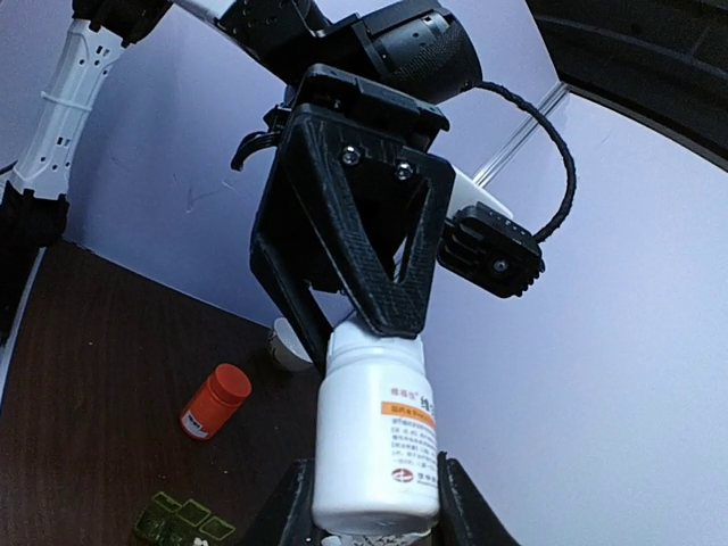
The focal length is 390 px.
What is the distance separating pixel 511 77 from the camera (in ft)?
2.54

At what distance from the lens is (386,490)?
0.07 metres

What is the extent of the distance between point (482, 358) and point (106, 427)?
26.72 inches

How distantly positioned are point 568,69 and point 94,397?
3.59m

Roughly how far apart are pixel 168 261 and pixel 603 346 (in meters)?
0.84

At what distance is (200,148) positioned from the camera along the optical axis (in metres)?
0.60

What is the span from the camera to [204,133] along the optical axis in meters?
0.58

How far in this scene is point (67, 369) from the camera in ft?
1.17

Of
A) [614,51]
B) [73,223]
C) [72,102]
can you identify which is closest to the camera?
[72,102]

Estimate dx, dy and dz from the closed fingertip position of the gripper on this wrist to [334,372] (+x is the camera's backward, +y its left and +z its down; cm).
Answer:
(-1.0, 1.1, -2.7)

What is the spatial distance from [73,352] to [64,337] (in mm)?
24

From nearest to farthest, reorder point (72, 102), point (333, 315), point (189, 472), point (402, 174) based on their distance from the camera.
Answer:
point (402, 174) < point (72, 102) < point (189, 472) < point (333, 315)

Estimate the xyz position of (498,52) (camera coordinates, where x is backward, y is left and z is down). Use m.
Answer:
(-0.720, -0.282, -0.474)

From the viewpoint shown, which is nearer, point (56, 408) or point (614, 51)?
point (56, 408)

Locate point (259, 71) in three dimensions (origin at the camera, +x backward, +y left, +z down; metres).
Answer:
(-0.560, 0.180, -0.327)

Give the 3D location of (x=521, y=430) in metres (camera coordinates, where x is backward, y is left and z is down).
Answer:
(-0.653, -0.289, 0.305)

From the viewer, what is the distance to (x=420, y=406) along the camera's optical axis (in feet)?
0.30

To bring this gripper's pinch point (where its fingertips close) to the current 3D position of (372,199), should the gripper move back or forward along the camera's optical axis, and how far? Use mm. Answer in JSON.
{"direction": "forward", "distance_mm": 49}

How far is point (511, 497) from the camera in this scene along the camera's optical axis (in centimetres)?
60.4

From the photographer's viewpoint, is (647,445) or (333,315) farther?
(333,315)

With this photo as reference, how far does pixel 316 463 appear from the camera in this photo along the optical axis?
0.277 feet

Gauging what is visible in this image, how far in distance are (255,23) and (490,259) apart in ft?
0.68

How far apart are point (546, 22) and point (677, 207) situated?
2.95 m

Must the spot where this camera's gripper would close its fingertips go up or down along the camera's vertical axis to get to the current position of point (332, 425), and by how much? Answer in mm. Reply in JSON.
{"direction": "up", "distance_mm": 17}

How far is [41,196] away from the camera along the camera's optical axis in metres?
0.31

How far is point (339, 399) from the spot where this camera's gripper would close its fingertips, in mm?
24

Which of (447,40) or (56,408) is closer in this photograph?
(447,40)
